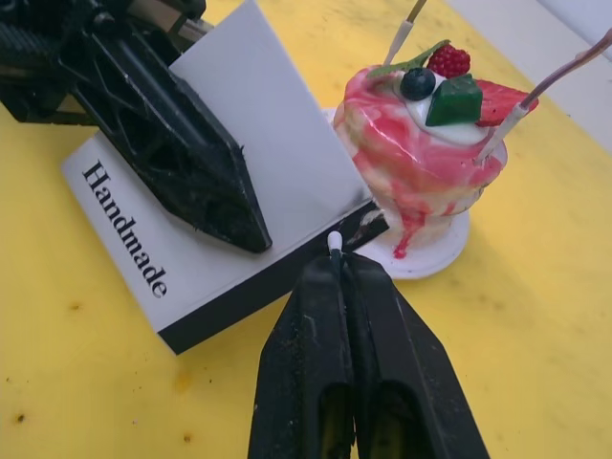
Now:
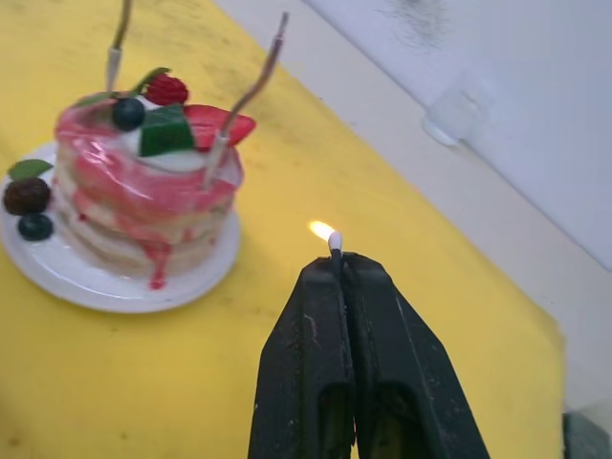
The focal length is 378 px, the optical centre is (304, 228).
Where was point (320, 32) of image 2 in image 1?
[532, 15]
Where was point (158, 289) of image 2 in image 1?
[400, 258]
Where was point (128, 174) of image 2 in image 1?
[412, 142]
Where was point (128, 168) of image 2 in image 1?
[413, 136]
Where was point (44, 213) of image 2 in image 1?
hidden
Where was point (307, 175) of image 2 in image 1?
[527, 168]
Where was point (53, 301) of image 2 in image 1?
hidden
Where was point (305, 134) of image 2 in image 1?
[523, 124]
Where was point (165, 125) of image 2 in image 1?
[459, 95]
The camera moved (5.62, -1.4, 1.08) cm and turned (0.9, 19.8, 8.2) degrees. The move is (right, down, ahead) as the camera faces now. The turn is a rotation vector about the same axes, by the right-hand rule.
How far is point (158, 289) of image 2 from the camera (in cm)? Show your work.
Same point in image 1: (400, 258)
Lens distortion: small
Corrected for the turn = (400, 258) rotated by (-0.9, -19.8, -8.2) degrees = (271, 259)
Shift in x = 271 − 158 = 113 px
Pixels from centre = 271 − 304 = -33 px
Depth = (focal length × move right − pixels from centre × move ahead) ÷ shift = (378 × 5.62 − (-33) × 1.08) ÷ 113 = (2124.36 − (-35.64)) ÷ 113 = 2160 ÷ 113 = 19.1 cm
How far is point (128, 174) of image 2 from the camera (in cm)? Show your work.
Same point in image 1: (412, 142)
Lens distortion: small
Corrected for the turn = (412, 142) rotated by (-0.9, -19.8, -8.2) degrees = (266, 146)
Shift in x = 266 − 128 = 138 px
Pixels from centre = 266 − 304 = -38 px
Depth = (focal length × move right − pixels from centre × move ahead) ÷ shift = (378 × 5.62 − (-38) × 1.08) ÷ 138 = (2124.36 − (-41.04)) ÷ 138 = 2165.4 ÷ 138 = 15.7 cm
